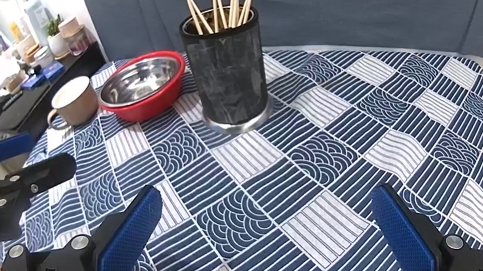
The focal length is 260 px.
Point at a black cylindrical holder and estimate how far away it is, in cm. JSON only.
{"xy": [227, 61], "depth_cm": 31.9}
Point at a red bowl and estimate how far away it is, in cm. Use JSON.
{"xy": [149, 108], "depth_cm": 40.1}
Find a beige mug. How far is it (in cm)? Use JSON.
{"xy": [76, 102], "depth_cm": 41.2}
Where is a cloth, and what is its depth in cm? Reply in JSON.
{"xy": [267, 255], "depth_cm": 25.3}
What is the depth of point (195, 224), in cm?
28.9
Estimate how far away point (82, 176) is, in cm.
35.3
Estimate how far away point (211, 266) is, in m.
0.249
